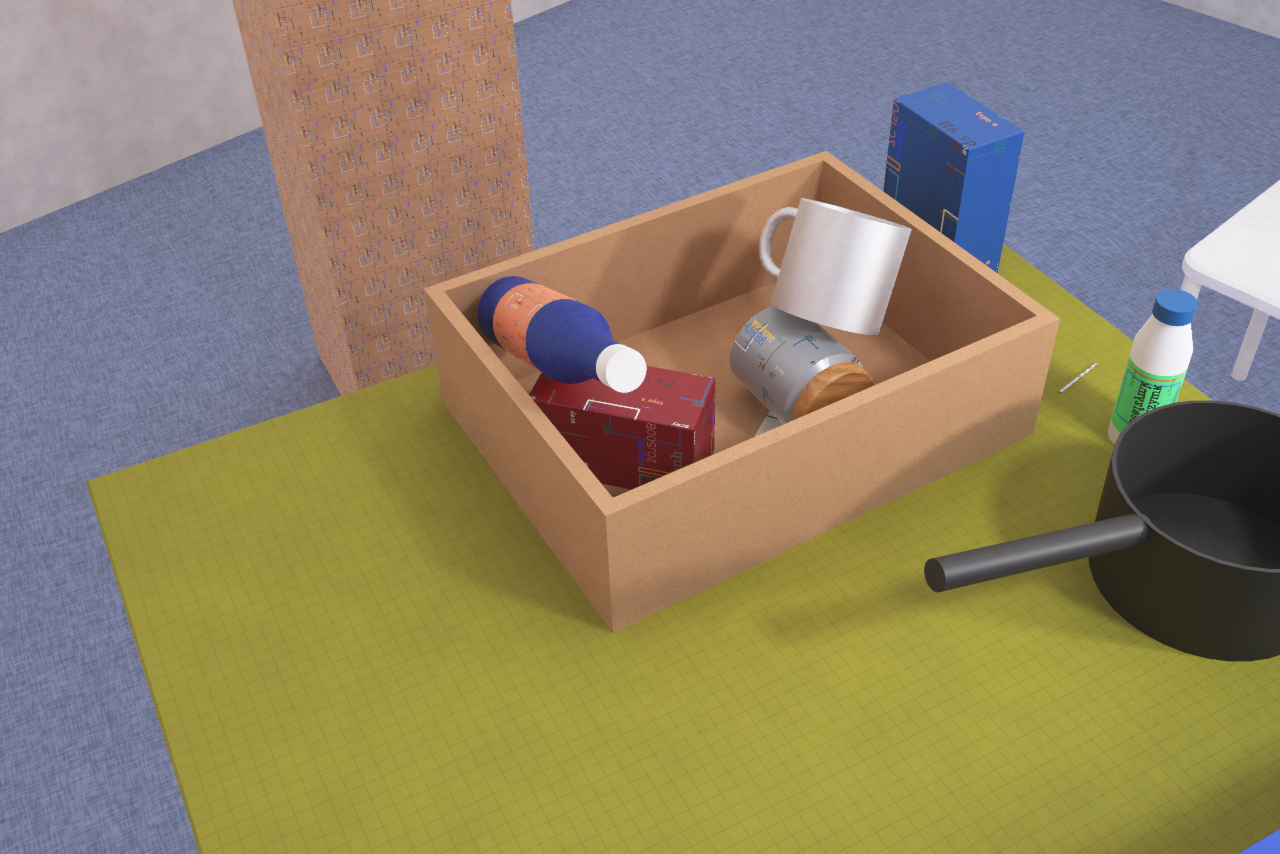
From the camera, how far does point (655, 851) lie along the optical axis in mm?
811

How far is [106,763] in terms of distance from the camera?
196.8cm

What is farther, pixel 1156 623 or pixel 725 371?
pixel 725 371

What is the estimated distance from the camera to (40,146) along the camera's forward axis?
3.03m

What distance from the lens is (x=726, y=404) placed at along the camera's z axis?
111.8 cm

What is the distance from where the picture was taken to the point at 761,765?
2.806 feet

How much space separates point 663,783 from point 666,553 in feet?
0.52

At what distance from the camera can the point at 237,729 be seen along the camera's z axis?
2.909ft

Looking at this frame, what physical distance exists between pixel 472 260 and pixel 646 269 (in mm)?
1222

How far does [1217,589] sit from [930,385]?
9.42 inches

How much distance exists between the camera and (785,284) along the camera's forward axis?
104.1 centimetres

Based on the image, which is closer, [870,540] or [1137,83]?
[870,540]

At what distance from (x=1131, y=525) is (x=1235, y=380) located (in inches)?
74.21

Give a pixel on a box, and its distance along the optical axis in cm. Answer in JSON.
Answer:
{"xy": [954, 167], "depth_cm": 113.7}

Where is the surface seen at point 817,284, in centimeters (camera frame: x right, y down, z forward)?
(13.8, -11.1, 102.0)

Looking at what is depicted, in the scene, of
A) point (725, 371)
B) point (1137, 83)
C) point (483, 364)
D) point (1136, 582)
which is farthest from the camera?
point (1137, 83)

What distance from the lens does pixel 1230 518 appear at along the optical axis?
100.3 centimetres

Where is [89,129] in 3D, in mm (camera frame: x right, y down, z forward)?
(-1298, -702, 3090)
